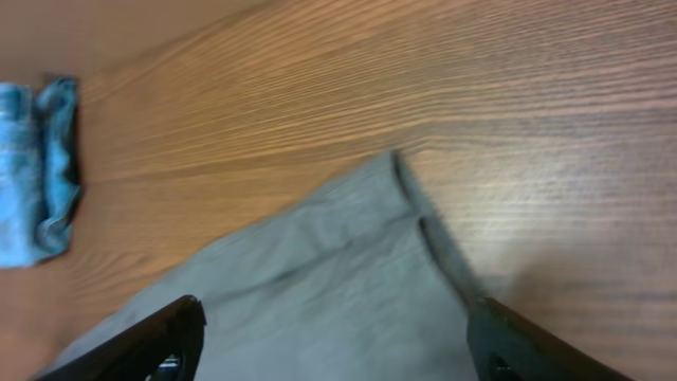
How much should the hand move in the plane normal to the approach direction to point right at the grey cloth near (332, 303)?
0.3 centimetres to the left / 11.2 centimetres down

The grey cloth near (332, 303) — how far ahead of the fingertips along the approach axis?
12.5 centimetres

